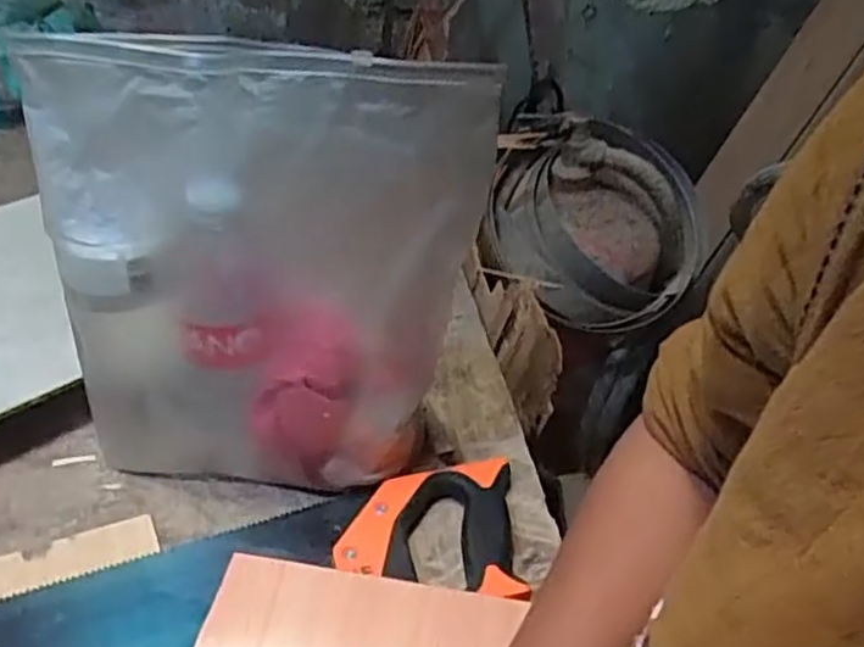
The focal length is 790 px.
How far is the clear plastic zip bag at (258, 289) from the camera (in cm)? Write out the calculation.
Edges: (26, 133), (498, 133)
True size ≈ 30.8 cm
Size in the image = 498 − 26 = 472 px
Depth = focal length × true size / size in the image = 790 × 30.8 / 472 = 51.6 cm
